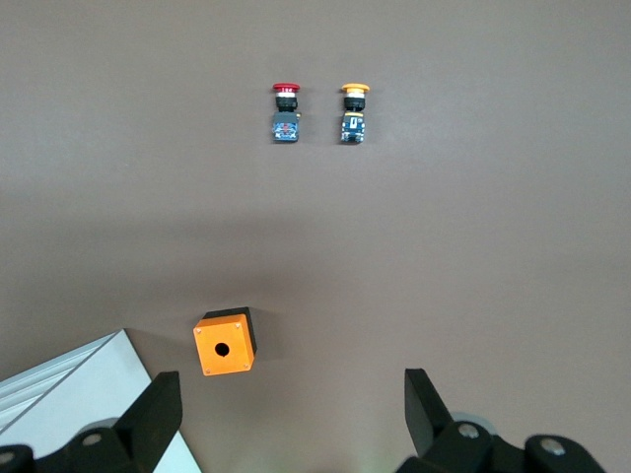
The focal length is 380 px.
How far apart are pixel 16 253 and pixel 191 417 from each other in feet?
1.281

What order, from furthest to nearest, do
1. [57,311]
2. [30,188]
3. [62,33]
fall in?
[57,311]
[30,188]
[62,33]

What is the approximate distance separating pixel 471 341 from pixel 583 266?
0.678 feet

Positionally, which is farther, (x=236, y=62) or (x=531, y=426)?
(x=531, y=426)

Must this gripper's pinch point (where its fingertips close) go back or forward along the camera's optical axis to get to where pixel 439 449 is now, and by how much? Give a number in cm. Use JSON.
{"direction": "back", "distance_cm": 6.6}

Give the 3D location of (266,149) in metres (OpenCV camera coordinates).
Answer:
(-0.076, -0.131, 0.565)

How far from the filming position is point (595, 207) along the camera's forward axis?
570 millimetres

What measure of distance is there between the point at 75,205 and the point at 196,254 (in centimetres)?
20.1

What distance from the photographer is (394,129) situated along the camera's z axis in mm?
555

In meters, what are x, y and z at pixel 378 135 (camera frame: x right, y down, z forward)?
(0.088, -0.150, 0.557)

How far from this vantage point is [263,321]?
2.020ft

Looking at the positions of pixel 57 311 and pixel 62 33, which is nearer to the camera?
pixel 62 33

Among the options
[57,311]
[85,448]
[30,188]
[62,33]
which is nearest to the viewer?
[85,448]

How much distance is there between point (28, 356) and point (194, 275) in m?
0.325

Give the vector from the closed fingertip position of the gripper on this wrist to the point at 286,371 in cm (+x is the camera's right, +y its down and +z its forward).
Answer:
(-4.1, 16.3, 46.8)

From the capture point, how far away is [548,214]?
0.574 metres

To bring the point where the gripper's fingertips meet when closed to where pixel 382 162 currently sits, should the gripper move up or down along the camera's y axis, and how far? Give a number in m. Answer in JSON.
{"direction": "up", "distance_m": 0.172}

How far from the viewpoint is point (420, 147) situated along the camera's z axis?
0.559m

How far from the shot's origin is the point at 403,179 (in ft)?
1.866

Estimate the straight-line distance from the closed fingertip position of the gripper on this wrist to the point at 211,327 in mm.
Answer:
424

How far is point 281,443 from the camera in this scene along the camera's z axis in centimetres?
65.9

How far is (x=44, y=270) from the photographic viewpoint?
606 millimetres

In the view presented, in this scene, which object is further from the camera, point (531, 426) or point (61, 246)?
point (531, 426)

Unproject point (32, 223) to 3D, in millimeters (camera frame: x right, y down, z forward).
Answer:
(-448, -23, 592)

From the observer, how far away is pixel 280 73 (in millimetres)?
544

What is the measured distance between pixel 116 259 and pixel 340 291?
0.358 metres

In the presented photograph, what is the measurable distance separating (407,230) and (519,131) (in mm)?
214
